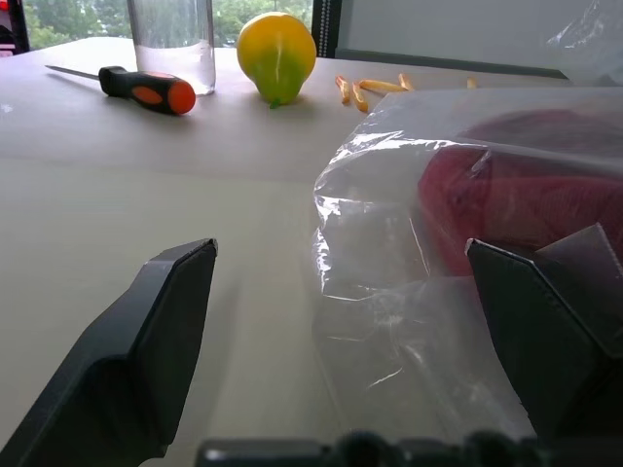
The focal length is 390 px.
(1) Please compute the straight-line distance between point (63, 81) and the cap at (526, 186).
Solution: Approx. 17.6 inches.
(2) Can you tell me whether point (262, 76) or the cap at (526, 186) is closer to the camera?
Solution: The cap at (526, 186).
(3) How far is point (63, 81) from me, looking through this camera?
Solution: Approx. 15.4 inches.
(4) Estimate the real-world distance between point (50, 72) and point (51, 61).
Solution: Approx. 2.0 inches.
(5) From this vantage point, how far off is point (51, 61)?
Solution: Approx. 17.5 inches.
